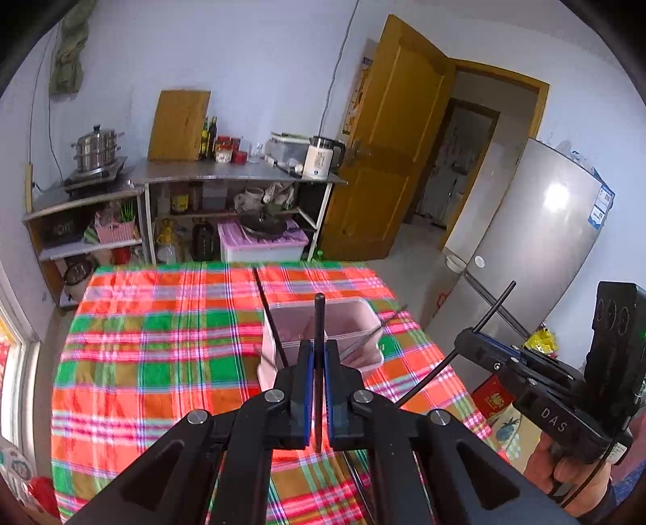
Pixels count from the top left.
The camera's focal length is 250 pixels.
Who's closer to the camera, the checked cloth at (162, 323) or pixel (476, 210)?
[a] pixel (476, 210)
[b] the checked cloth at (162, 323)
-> b
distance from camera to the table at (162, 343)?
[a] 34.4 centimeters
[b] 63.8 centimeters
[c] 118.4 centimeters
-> a
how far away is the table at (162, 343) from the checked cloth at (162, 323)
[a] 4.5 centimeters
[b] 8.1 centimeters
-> a
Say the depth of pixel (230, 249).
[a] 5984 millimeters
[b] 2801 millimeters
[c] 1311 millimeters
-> c
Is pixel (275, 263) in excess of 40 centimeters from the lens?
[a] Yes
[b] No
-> a
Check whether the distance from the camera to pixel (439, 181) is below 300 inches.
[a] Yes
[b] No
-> a
